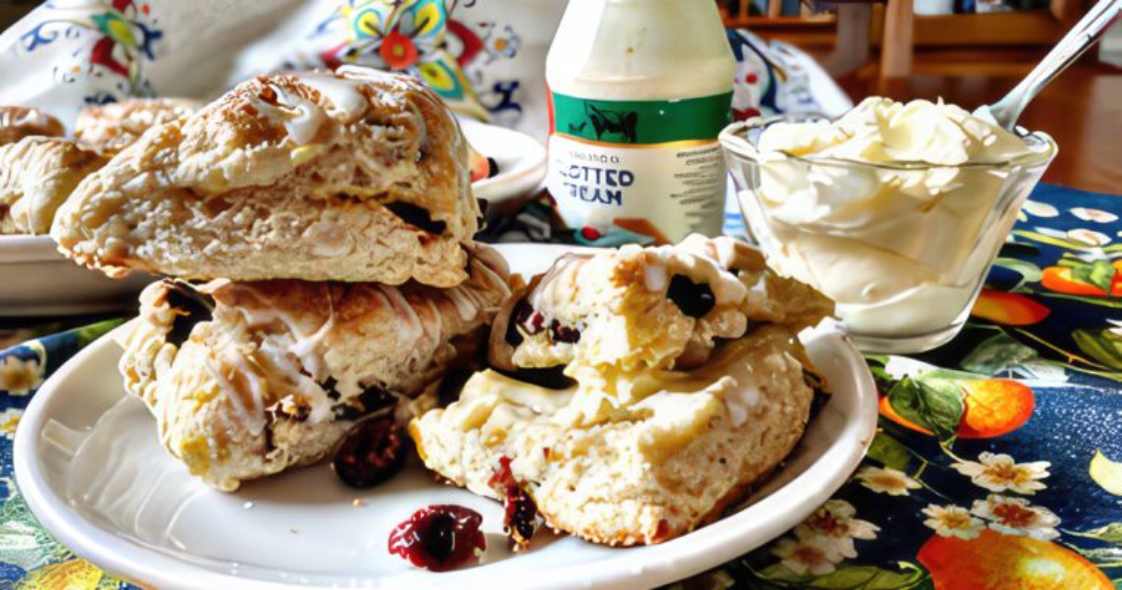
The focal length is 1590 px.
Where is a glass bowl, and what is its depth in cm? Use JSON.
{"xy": [883, 232], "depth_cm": 47.3}
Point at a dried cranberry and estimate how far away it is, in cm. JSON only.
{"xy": [439, 537], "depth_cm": 35.9}
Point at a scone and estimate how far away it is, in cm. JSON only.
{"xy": [288, 188], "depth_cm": 38.8}
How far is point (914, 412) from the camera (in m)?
0.444
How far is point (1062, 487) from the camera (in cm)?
40.0
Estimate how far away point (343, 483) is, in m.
0.396
